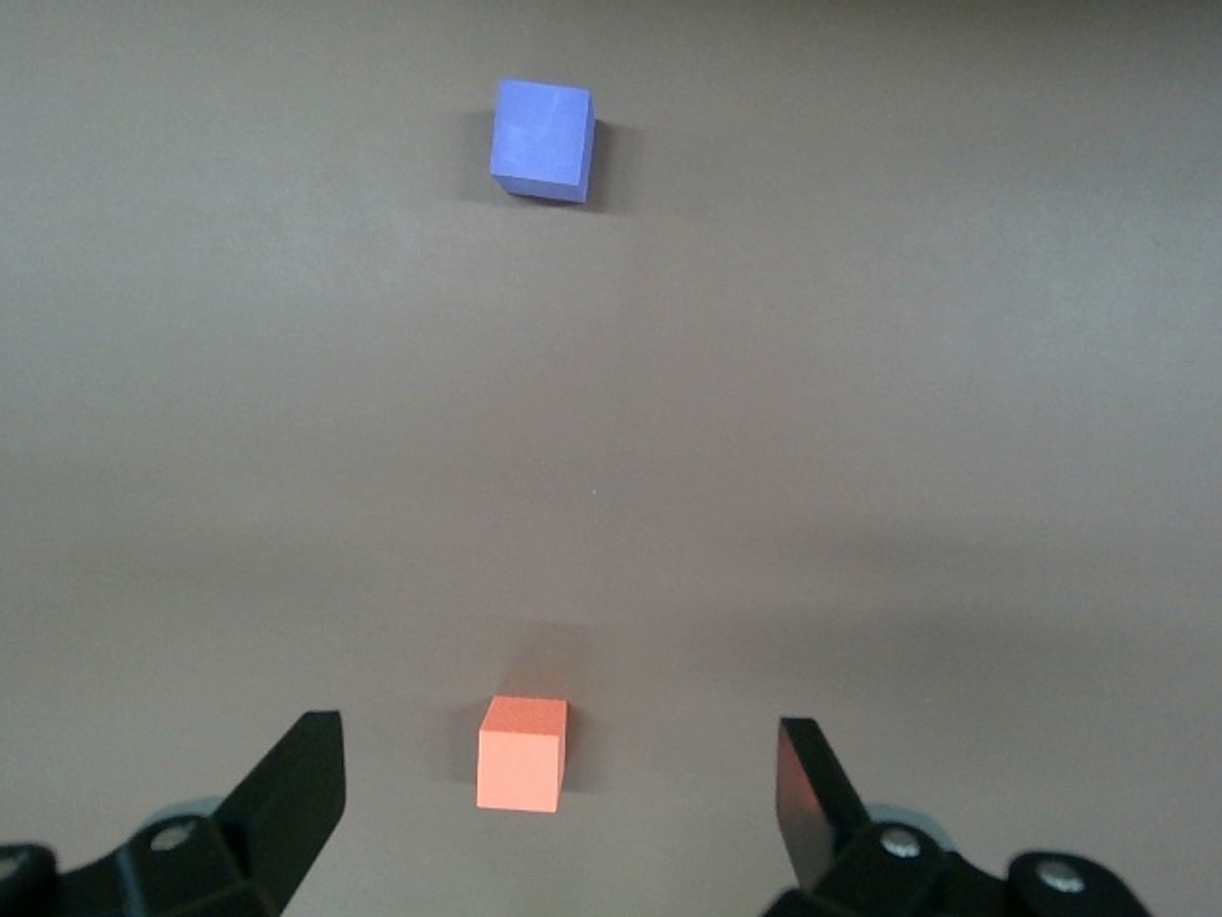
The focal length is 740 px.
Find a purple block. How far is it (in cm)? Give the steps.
Pixel: (545, 140)
Edges: (491, 135), (591, 146)
Apparent size = sqrt((591 - 491)^2 + (146 - 135)^2) = 101 px
Real size: about 6.6 cm
Distance = focal length * real size / apparent size = 740 * 6.6 / 101 = 48.4 cm
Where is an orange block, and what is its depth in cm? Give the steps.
Pixel: (522, 753)
Edges: (518, 811), (525, 697)
Apparent size = sqrt((525 - 518)^2 + (811 - 697)^2) = 114 px
Real size: about 8.4 cm
Distance = focal length * real size / apparent size = 740 * 8.4 / 114 = 54.5 cm
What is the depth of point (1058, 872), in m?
0.10
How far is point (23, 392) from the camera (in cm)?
57.2
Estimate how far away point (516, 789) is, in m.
0.55
